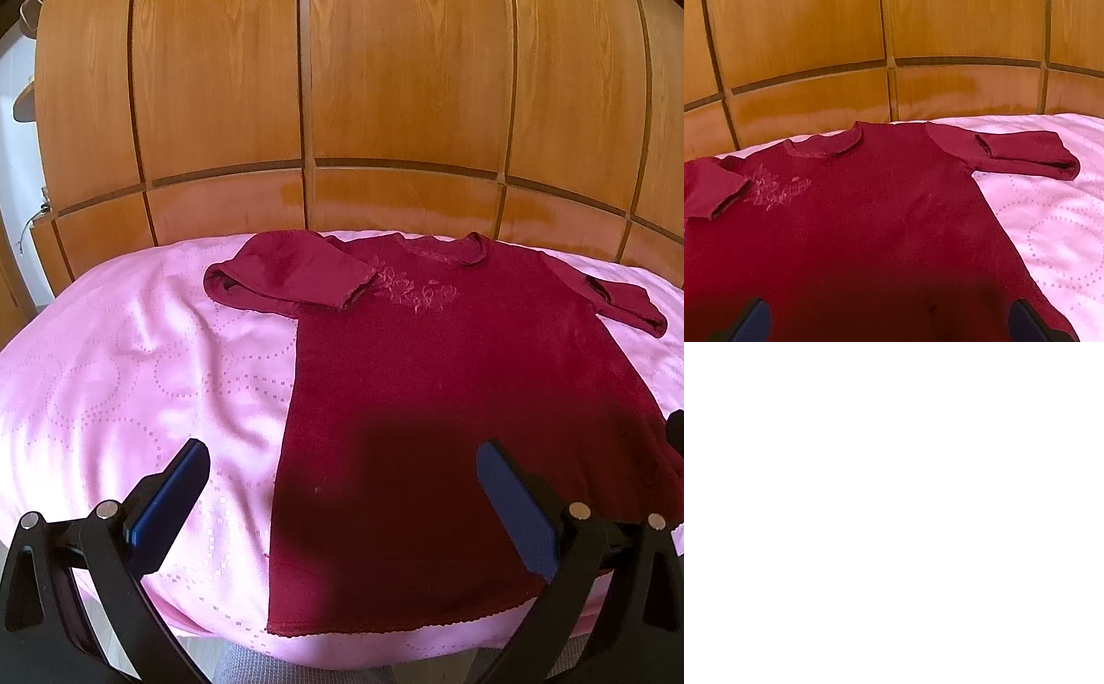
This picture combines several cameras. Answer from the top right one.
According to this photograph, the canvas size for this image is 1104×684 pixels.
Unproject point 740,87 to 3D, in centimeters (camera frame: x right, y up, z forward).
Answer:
(-35.3, 20.7, 59.5)

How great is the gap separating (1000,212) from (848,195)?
0.189m

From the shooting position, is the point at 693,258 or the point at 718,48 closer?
the point at 693,258

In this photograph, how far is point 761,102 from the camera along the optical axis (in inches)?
24.43

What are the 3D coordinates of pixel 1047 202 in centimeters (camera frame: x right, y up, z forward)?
(19.8, -3.4, 33.8)

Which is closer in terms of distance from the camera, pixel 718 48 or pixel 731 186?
pixel 731 186

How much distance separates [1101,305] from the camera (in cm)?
19.9

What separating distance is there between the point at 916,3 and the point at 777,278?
1.890 feet

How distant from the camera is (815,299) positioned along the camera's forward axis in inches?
9.19

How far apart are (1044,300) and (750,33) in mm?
699

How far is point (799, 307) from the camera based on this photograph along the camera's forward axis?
226mm

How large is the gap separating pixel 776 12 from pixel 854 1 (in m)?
0.167

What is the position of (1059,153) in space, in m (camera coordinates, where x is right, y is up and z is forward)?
(0.271, 0.040, 0.424)

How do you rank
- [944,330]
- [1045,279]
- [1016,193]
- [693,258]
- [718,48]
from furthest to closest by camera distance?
1. [718,48]
2. [1016,193]
3. [693,258]
4. [1045,279]
5. [944,330]

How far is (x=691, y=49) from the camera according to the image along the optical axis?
1.716 feet

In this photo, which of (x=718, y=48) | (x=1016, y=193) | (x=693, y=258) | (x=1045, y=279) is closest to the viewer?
(x=1045, y=279)

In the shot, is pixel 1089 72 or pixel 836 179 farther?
pixel 1089 72

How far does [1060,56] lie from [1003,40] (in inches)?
6.56

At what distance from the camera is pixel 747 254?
29.0 centimetres

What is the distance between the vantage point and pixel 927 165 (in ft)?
1.355

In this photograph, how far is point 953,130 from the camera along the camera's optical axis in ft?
1.685

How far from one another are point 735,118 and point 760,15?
0.254m

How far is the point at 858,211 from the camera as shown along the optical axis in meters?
0.340
